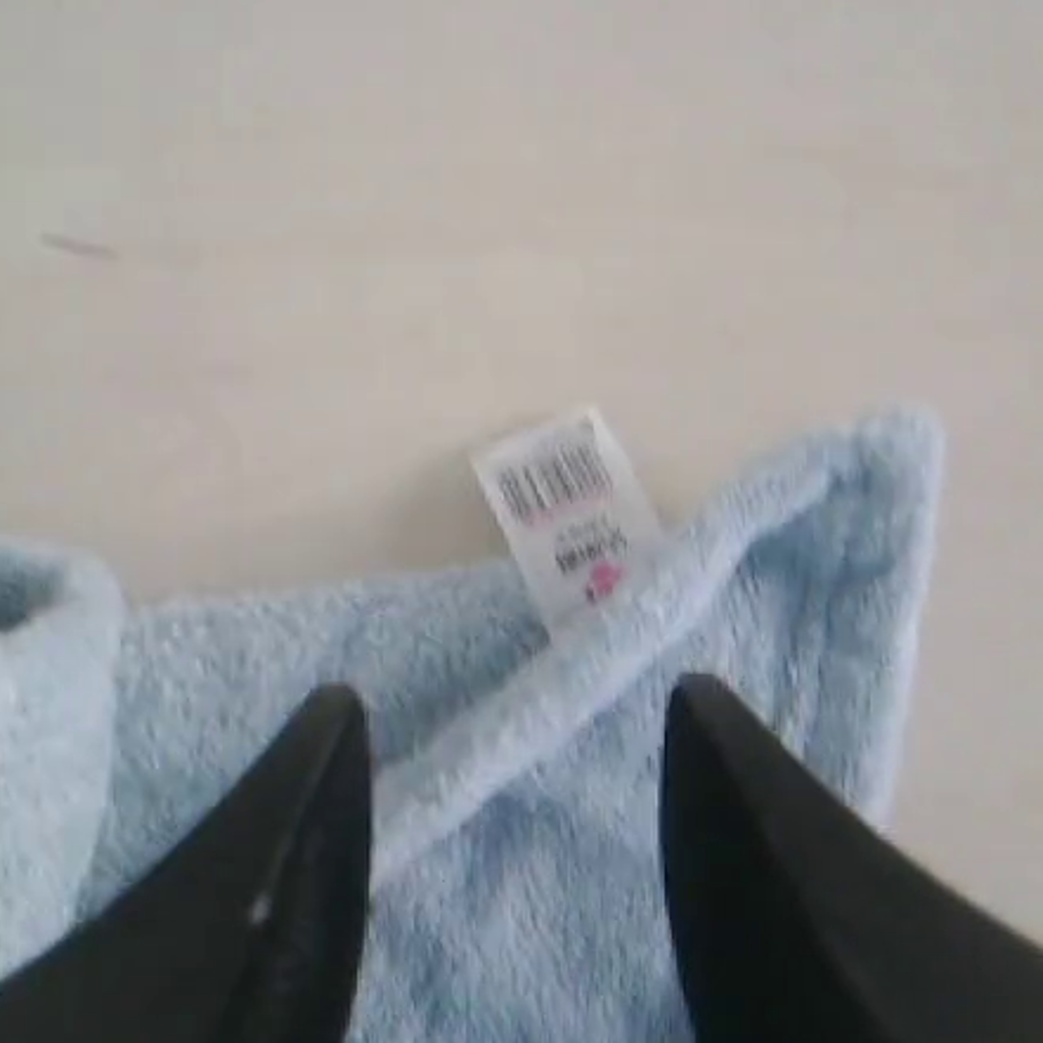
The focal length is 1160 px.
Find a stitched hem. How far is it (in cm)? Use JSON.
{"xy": [708, 556], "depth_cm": 22.7}
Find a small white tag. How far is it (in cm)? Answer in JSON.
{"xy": [566, 512], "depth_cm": 23.3}
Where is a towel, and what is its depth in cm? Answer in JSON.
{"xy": [519, 885], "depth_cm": 21.6}
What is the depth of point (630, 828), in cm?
21.7
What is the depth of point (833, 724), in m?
0.219
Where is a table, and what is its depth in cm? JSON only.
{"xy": [474, 173], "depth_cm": 25.1}
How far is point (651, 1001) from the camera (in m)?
0.210
